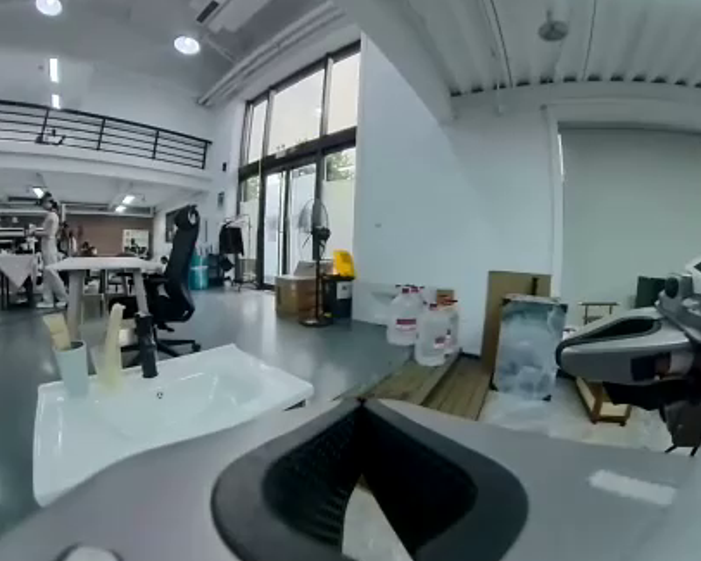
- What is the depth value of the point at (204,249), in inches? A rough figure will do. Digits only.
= 206
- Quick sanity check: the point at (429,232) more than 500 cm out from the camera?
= No.
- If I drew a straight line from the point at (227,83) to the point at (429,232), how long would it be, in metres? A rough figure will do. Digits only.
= 5.35
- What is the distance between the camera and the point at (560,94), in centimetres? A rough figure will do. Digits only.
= 176
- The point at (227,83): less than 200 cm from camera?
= No.
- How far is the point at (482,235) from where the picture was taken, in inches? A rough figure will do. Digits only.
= 96
